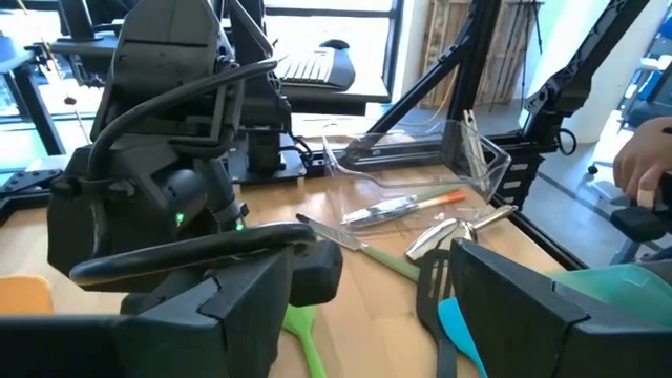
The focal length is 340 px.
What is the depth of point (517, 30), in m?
3.25
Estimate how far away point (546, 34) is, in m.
3.00
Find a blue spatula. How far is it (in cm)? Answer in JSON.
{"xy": [454, 324], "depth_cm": 34.9}
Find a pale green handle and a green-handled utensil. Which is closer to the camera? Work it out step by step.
Pale green handle: pixel (402, 267), depth ~ 42.4 cm
Green-handled utensil: pixel (299, 315), depth ~ 35.9 cm
Compare the depths: 35.9 < 42.4
Answer: green-handled utensil
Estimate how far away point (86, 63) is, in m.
0.79
